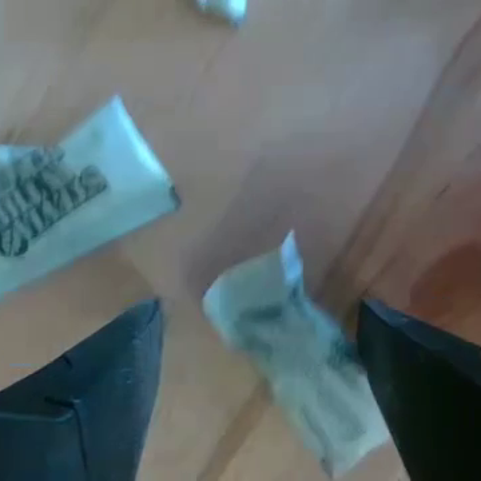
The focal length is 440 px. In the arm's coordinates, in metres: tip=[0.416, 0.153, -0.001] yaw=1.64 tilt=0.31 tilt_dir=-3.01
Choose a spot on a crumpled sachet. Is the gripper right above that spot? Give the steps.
Crumpled sachet: at (293, 349)
Going straight down, the gripper lands at: (265, 315)
Error right in the image: about 0.006 m
Error up in the image: about -0.007 m
Image right, in the arm's axes = (cos(yaw), sin(yaw)) = (cos(1.64), sin(1.64)) = (-0.069, 0.998)
Image up, in the arm's axes = (-sin(yaw), cos(yaw)) = (-0.998, -0.069)
Move = error right * image right + error up * image up = 0.006 * (-0.069, 0.998) + (-0.007) * (-0.998, -0.069) = (0.007, 0.006) m
Goal = tip + move = (0.416, 0.153) + (0.007, 0.006) = (0.423, 0.159) m
Length of the move = sqrt(0.007^2 + 0.006^2) = 0.009 m
Lined up (within 0.02 m)? 0.009 < 0.02, so yes
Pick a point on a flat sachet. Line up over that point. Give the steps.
Flat sachet: at (36, 201)
Going straight down, the gripper lands at: (265, 315)
Error right in the image: about -0.054 m
Error up in the image: about 0.029 m
Image right, in the arm's axes = (cos(yaw), sin(yaw)) = (cos(1.64), sin(1.64)) = (-0.069, 0.998)
Image up, in the arm's axes = (-sin(yaw), cos(yaw)) = (-0.998, -0.069)
Move = error right * image right + error up * image up = -0.054 * (-0.069, 0.998) + 0.029 * (-0.998, -0.069) = (-0.025, -0.056) m
Goal = tip + move = (0.416, 0.153) + (-0.025, -0.056) = (0.391, 0.097) m
Length of the move = sqrt((-0.025)^2 + (-0.056)^2) = 0.061 m
Lined up to begin with (within 0.02 m)? 0.061 >= 0.02, so no
